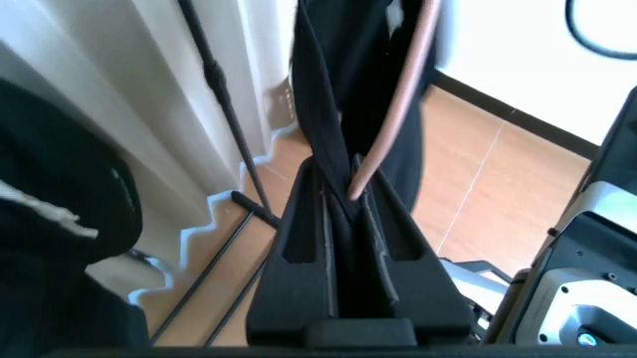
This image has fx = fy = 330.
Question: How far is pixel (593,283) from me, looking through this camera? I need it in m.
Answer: It's about 0.35 m away.

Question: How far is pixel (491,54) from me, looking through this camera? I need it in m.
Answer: It's about 1.35 m away.

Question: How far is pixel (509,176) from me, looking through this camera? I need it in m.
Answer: It's about 1.37 m away.

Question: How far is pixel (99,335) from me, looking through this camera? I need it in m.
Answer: It's about 0.44 m away.

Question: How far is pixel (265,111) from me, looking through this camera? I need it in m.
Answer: It's about 1.19 m away.

